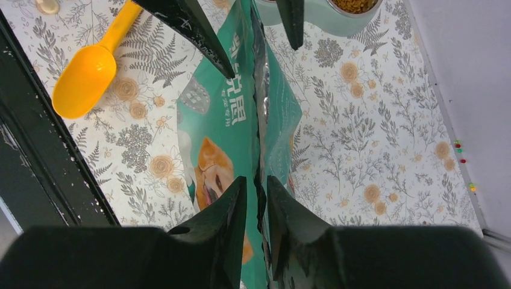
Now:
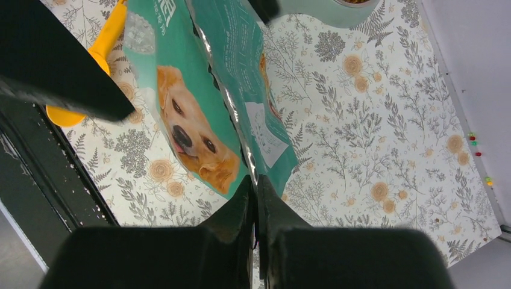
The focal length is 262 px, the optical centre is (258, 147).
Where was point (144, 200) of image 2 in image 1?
[143, 195]
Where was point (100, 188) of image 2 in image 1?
[99, 182]
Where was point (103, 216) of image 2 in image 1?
[101, 210]
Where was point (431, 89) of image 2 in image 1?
[421, 98]
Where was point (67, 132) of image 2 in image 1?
[69, 125]
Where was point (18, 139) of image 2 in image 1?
[19, 130]
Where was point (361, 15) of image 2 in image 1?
[358, 25]
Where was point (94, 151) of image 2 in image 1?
[95, 145]
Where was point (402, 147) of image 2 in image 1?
[393, 151]
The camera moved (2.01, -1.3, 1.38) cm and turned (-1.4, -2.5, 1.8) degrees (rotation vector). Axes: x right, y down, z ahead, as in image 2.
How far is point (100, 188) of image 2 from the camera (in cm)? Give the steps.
Same point in image 1: (99, 182)
Lens distortion: small
With the camera's turn undone = (99, 182) rotated by (1.4, 2.5, -1.8) degrees = (116, 179)
Parallax in x = 116 - 100 = 16 px
Pixels from centre = 116 - 258 = -142 px
Depth = (focal length * move right - pixels from centre * move ahead) / parallax = (262 * 2.01 - (-142) * 1.38) / 16 = (526.62 - (-195.96)) / 16 = 722.58 / 16 = 45.2 cm
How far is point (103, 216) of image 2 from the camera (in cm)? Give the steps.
Same point in image 1: (101, 210)
Lens distortion: small
With the camera's turn undone = (101, 210) rotated by (1.4, 2.5, -1.8) degrees = (119, 206)
Parallax in x = 119 - 103 = 16 px
Pixels from centre = 119 - 258 = -139 px
Depth = (focal length * move right - pixels from centre * move ahead) / parallax = (262 * 2.01 - (-139) * 1.38) / 16 = (526.62 - (-191.82)) / 16 = 718.44 / 16 = 44.9 cm
